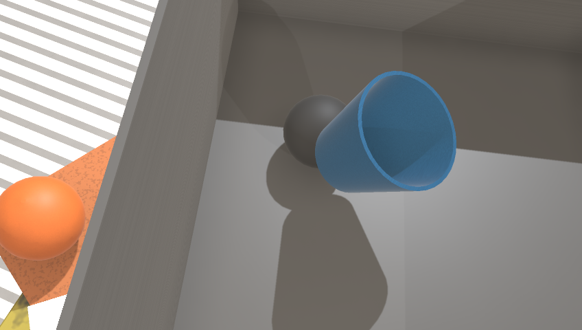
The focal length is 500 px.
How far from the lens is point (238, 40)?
53.7 centimetres

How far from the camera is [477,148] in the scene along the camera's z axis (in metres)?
0.492

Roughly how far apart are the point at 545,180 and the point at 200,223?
13.00 inches

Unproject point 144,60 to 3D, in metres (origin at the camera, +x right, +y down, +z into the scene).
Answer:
(-0.072, -0.052, 0.245)

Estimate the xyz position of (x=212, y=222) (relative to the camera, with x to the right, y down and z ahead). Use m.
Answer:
(-0.069, 0.050, 0.438)

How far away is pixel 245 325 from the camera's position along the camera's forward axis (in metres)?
0.398

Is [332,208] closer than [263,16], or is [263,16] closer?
[332,208]

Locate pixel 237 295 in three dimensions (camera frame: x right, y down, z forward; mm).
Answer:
(-44, 107, 409)

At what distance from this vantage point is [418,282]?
42.5 centimetres

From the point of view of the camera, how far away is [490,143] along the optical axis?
1.629 feet

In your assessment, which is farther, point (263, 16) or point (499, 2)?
point (263, 16)

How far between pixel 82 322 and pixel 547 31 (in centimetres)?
53.8

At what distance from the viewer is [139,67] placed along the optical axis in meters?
0.243

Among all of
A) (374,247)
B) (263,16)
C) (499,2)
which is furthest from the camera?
(263,16)

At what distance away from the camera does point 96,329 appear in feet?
0.703

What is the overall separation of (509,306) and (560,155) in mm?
171

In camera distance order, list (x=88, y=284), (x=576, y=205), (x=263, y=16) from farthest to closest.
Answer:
(x=263, y=16)
(x=576, y=205)
(x=88, y=284)

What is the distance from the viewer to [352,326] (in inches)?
15.88

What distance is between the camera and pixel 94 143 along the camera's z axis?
1.343 m

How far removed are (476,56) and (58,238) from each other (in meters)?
0.453

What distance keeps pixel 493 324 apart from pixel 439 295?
0.048 meters

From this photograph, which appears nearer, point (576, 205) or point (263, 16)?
point (576, 205)

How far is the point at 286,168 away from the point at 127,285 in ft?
0.771
